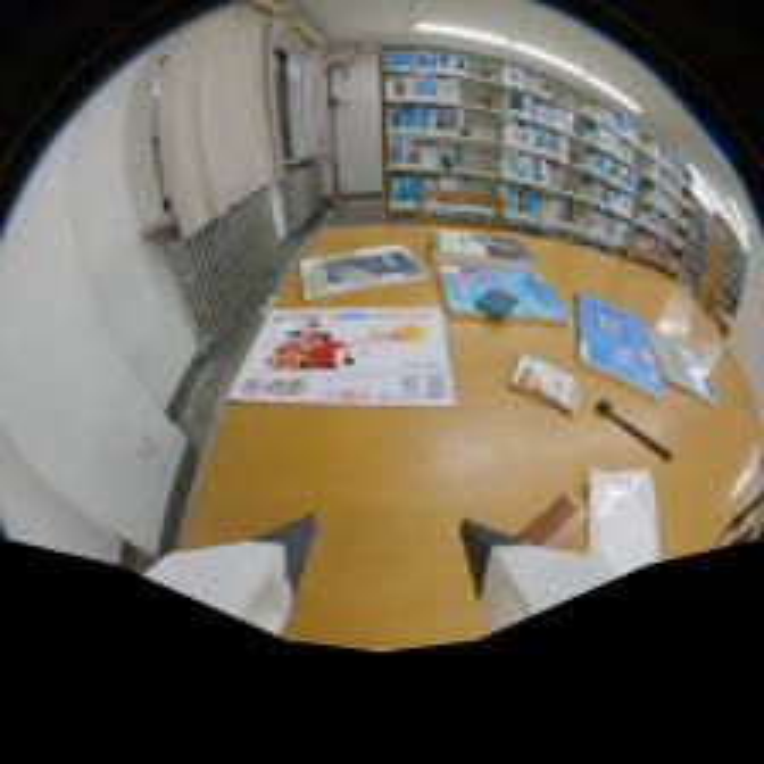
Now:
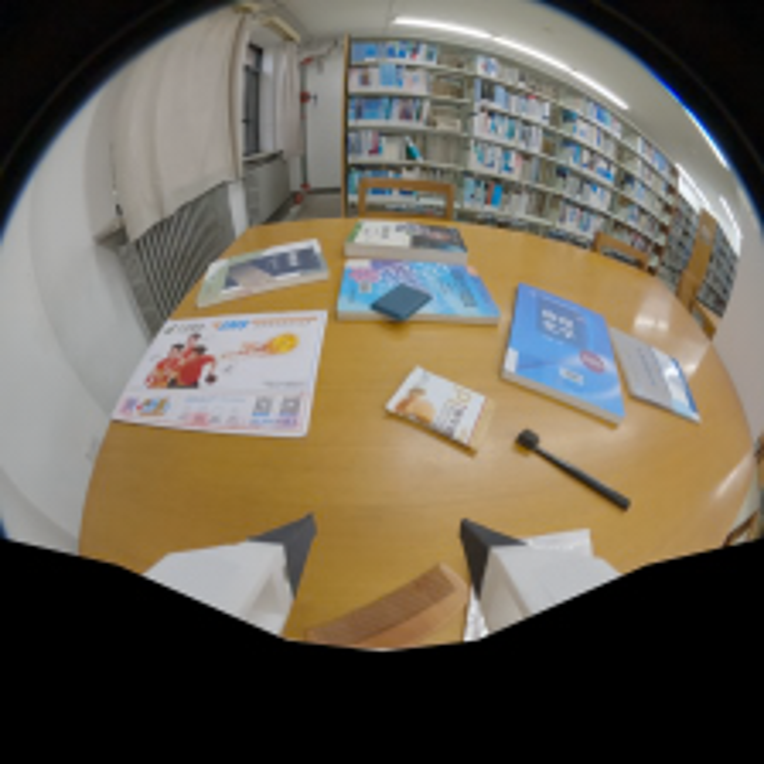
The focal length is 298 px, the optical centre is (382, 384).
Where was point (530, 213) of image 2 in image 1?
[560, 219]
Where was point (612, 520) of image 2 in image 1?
[661, 466]
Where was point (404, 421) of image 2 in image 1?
[523, 393]
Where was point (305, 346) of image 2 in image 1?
[430, 335]
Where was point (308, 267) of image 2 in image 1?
[407, 269]
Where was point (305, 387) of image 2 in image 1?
[442, 367]
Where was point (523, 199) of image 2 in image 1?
[553, 206]
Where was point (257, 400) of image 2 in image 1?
[403, 378]
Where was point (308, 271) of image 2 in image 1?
[409, 272]
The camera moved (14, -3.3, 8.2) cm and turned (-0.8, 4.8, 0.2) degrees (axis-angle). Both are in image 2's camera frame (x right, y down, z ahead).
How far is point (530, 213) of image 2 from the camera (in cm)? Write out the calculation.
In image 1: (560, 219)
Lens distortion: too large to triangulate
Estimated depth: about 205.7 cm
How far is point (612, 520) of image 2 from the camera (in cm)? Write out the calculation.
In image 1: (661, 466)
Lens distortion: too large to triangulate
Estimated depth: about 22.6 cm
